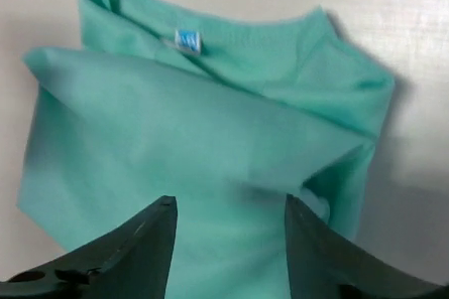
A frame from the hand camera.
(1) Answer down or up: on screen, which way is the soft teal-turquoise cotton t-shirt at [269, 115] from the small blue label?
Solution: down
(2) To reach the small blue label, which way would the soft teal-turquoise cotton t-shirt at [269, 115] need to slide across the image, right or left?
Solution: left
